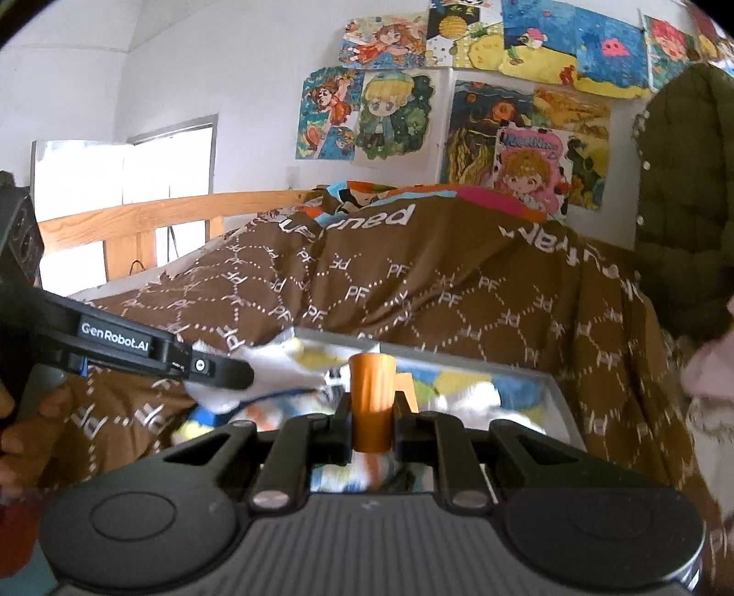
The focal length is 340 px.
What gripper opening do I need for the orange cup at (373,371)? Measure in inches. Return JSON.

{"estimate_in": 0.6}

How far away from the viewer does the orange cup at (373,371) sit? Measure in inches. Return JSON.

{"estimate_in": 4.8}

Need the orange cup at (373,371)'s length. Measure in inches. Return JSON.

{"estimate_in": 1.4}

